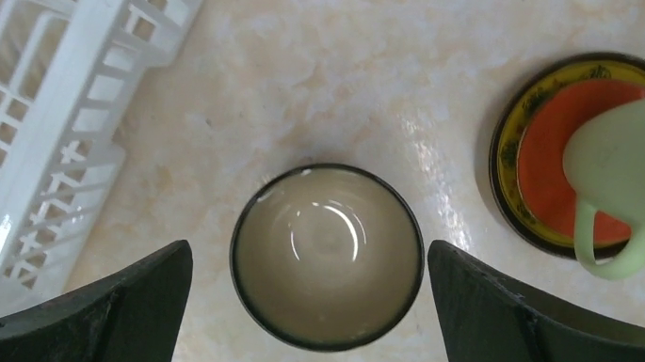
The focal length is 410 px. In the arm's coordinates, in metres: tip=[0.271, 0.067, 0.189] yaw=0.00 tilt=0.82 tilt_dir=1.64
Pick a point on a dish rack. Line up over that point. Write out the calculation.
Dish rack: at (46, 33)
Going straight down, the gripper lands at: (328, 206)
Error right in the image ≈ -0.210 m
Error up in the image ≈ 0.128 m
Image right, in the arm's axes = (cos(yaw), sin(yaw)) = (cos(0.00), sin(0.00)) = (1.000, 0.000)
Image up, in the arm's axes = (-sin(yaw), cos(yaw)) = (0.000, 1.000)
Move = error right × image right + error up × image up = -0.210 × (1.000, 0.000) + 0.128 × (0.000, 1.000) = (-0.210, 0.128) m
Goal = tip + move = (0.271, 0.067) + (-0.210, 0.128) = (0.061, 0.195) m
Distance to move = √((-0.210)² + 0.128²) = 0.246 m
Already lined up (within 0.02 m)? 0.246 ≥ 0.02, so no
